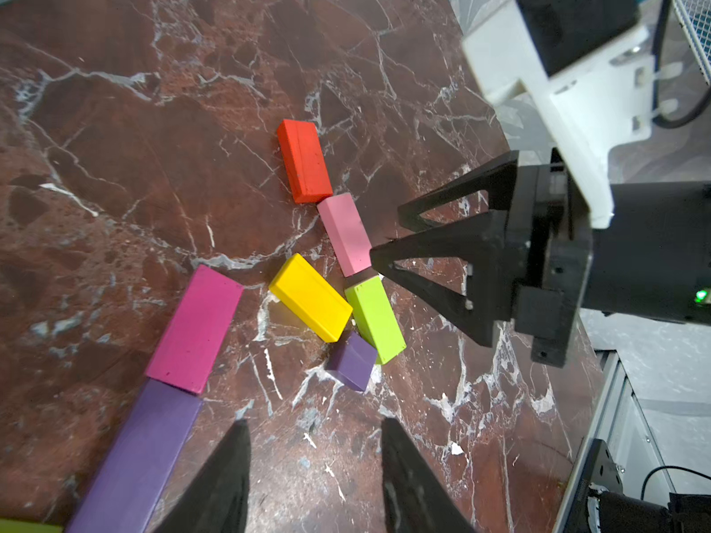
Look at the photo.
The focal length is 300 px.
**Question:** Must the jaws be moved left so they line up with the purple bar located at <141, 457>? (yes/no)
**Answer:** yes

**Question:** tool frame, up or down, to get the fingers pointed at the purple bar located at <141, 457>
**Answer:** down

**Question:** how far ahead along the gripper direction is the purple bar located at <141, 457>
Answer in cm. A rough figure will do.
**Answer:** 2

